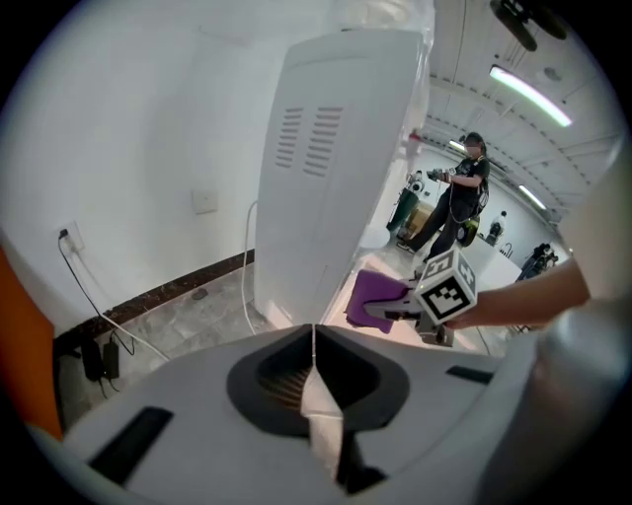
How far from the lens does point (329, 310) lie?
353 millimetres

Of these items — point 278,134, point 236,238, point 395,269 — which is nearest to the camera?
point 278,134

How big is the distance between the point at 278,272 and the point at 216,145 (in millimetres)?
468

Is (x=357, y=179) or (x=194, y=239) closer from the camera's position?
(x=357, y=179)

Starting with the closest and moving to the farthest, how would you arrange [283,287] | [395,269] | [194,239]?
1. [283,287]
2. [194,239]
3. [395,269]

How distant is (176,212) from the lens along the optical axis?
381 mm

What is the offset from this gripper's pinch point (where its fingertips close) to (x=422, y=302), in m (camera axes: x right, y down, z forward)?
(0.143, 0.017, 0.064)

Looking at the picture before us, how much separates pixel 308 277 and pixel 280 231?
0.407 feet

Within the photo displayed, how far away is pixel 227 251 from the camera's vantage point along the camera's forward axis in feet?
2.101

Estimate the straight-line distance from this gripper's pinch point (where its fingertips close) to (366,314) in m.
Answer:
0.213

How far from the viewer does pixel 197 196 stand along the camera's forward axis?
41.7 centimetres

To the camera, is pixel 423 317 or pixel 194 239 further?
pixel 194 239

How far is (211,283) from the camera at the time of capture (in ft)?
2.062

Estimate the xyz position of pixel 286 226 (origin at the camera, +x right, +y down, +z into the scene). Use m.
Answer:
(-0.058, -0.056, 0.321)

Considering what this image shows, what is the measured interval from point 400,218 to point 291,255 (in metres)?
2.130

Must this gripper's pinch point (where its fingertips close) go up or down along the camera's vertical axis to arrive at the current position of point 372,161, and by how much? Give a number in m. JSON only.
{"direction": "up", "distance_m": 0.183}

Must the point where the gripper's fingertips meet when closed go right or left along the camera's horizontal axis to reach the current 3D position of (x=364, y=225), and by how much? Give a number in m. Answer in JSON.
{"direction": "right", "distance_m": 0.073}

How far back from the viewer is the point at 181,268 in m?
0.477

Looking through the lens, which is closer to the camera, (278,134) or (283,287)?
(278,134)

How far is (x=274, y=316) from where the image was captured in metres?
0.507

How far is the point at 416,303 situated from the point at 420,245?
1775 millimetres

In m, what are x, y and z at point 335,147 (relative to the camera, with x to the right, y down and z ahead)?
(0.035, -0.166, 0.207)

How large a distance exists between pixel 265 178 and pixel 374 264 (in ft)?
3.517

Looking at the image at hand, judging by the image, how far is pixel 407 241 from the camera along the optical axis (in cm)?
167.7

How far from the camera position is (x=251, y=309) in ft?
1.919

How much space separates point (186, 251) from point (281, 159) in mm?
503

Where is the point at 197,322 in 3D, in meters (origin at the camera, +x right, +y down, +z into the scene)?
(-0.447, 0.274, 0.461)
